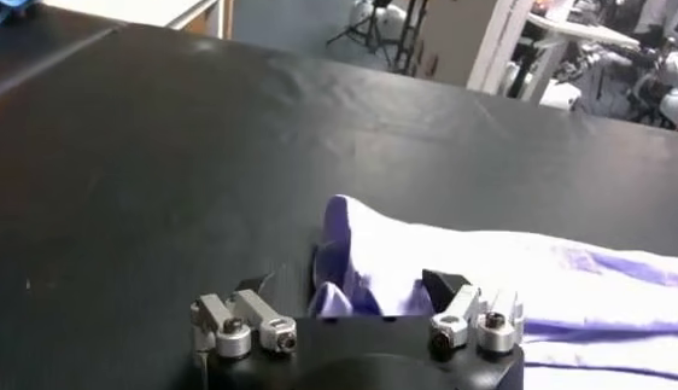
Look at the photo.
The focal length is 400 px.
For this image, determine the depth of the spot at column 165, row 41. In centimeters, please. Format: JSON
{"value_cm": 51.8}

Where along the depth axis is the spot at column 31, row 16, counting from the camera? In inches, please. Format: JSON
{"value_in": 19.7}

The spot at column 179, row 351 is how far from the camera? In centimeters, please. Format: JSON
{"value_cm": 20.3}

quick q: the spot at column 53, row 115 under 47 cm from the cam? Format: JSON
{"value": true}

